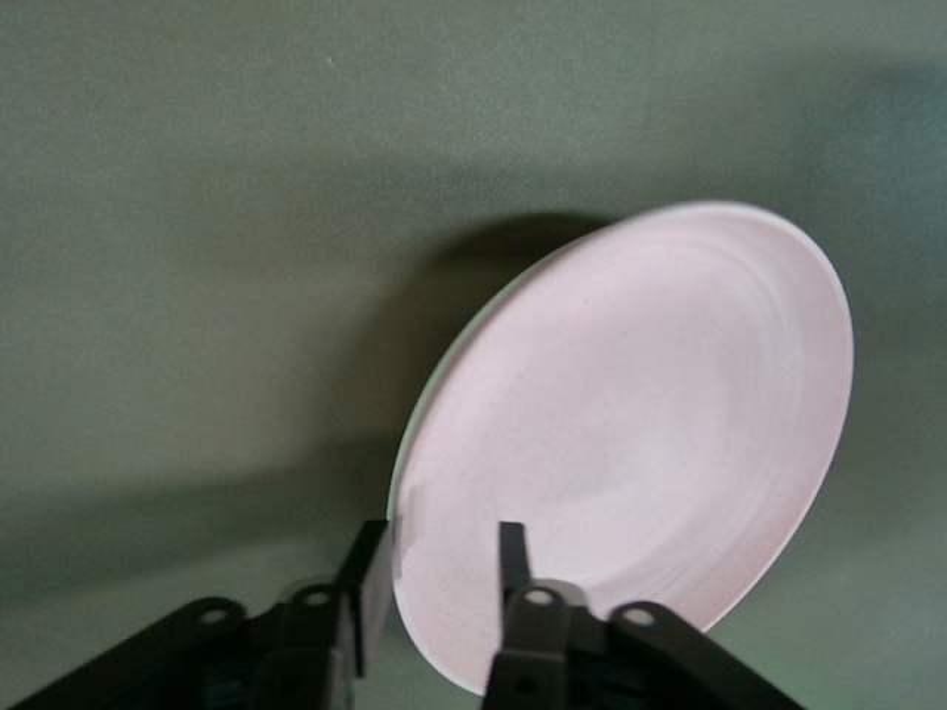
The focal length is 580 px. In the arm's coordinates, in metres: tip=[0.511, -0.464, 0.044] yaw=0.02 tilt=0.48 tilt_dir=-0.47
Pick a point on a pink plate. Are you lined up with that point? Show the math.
Pink plate: pixel (639, 406)
Spot straight below the gripper: (416, 536)
Offset right in the image ≈ 0.097 m
Offset up in the image ≈ 0.024 m
Image right, in the arm's axes = (cos(yaw), sin(yaw)) = (cos(0.02), sin(0.02)) = (1.000, 0.020)
Image up, in the arm's axes = (-sin(yaw), cos(yaw)) = (-0.020, 1.000)
Move = offset right · image right + offset up · image up = 0.097 · (1.000, 0.020) + 0.024 · (-0.020, 1.000) = (0.097, 0.026) m
Target = tip + move = (0.511, -0.464) + (0.097, 0.026) = (0.608, -0.438) m
Distance to move = √(0.097² + 0.026²) = 0.100 m
Lined up (within 0.02 m)? 0.100 ≥ 0.02, so no
